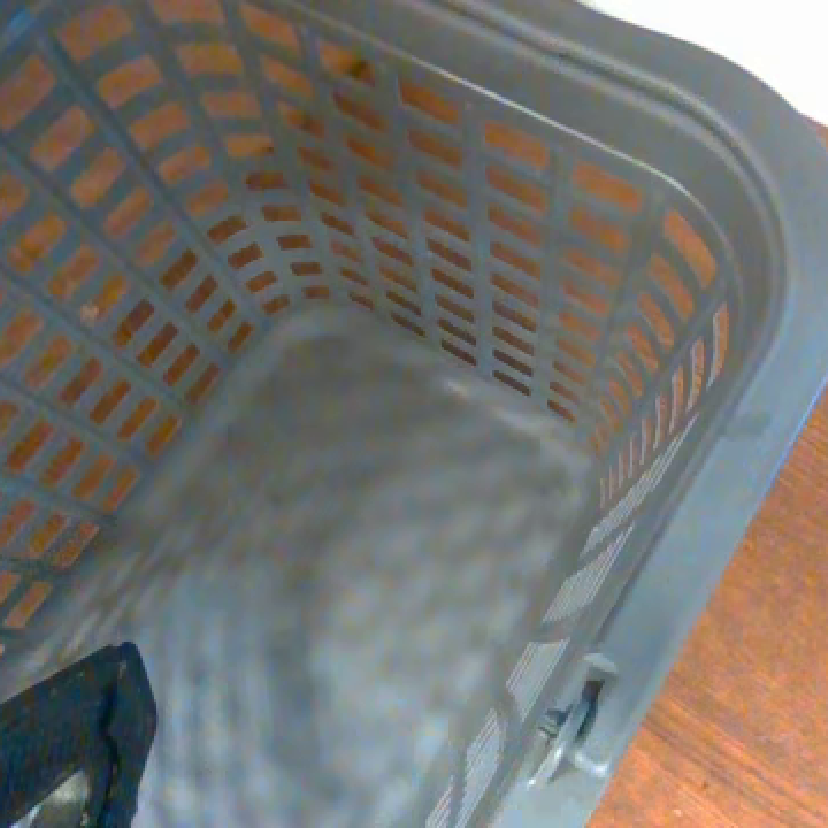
<question>Tell me the sideways distance I'd have to cover to line up with the grey basket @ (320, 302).</question>
<answer>Left 12.2 centimetres.</answer>
<question>What is the projected distance from the fingertips to the grey basket along the approach direction?</question>
<answer>36.0 centimetres.</answer>
